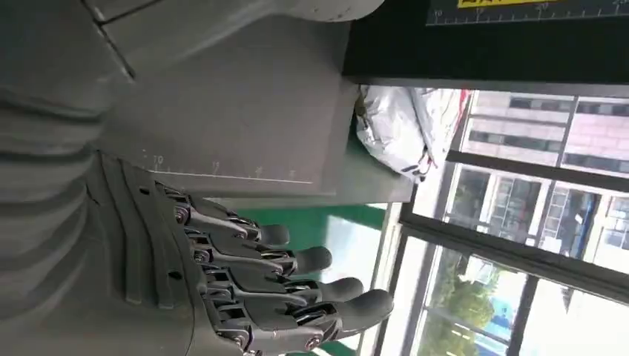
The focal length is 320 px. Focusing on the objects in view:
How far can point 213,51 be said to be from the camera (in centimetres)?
24.1
